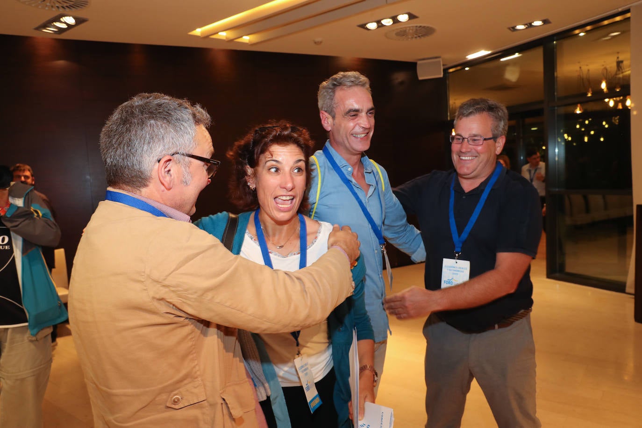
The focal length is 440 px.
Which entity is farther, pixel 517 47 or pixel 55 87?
pixel 517 47

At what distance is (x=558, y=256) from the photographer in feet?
23.7

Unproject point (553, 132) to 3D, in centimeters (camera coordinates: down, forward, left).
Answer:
(-130, 706, -372)

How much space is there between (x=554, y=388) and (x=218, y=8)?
5.07 m

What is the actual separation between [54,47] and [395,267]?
6.47 metres

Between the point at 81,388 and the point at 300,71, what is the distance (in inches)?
224

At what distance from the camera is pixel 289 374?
1700 millimetres

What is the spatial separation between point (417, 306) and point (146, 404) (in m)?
1.29

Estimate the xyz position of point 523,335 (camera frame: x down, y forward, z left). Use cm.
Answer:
(62, 223, -102)

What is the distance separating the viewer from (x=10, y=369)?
2.76 metres

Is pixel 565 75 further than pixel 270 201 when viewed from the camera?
Yes

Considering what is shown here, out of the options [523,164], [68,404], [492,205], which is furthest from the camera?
[523,164]

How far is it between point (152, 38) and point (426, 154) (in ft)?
18.2

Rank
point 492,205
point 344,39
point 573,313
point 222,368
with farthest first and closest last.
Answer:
point 344,39 > point 573,313 > point 492,205 > point 222,368

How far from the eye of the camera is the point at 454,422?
7.64 ft

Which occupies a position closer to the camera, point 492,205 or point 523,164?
point 492,205

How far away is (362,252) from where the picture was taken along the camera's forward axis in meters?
2.20

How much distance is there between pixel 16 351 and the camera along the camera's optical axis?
2.76 meters

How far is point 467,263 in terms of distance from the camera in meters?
2.20

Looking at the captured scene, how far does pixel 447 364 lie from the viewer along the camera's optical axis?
7.48 feet

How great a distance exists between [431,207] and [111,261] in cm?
176

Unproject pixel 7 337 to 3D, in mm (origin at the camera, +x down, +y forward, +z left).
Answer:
(773, 2760, 1962)

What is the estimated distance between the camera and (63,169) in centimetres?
593
